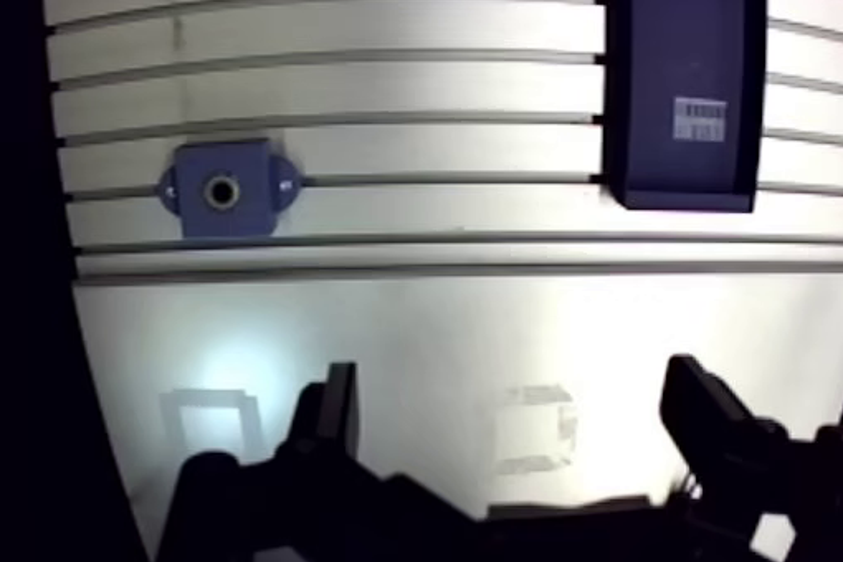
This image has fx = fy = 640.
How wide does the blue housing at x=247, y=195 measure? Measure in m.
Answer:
0.076 m
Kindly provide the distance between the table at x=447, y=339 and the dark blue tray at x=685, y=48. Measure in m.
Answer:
0.322 m
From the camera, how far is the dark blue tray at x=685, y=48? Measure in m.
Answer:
0.454 m
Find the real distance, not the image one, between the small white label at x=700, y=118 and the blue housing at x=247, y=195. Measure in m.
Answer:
0.378 m
